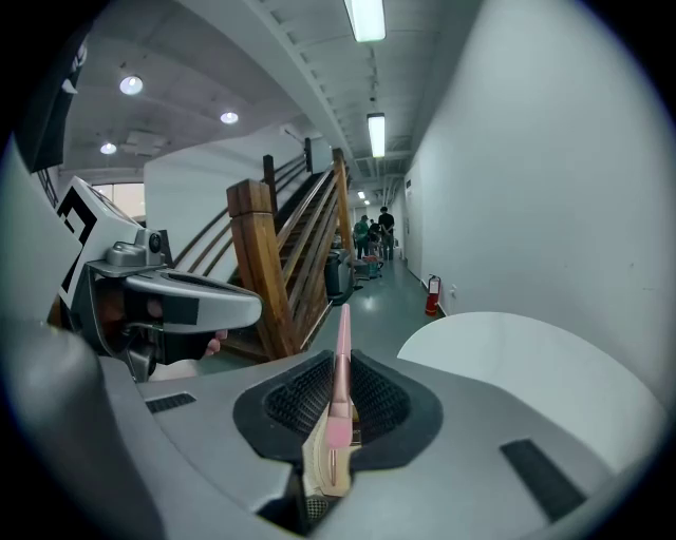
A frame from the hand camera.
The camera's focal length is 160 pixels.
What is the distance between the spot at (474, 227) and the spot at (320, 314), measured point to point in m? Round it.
Around 1.7 meters

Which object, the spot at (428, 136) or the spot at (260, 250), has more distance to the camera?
The spot at (428, 136)

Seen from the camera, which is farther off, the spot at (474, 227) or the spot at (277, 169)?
The spot at (277, 169)

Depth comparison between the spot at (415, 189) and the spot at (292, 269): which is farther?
The spot at (415, 189)

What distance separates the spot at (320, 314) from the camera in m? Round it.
Around 1.8 meters

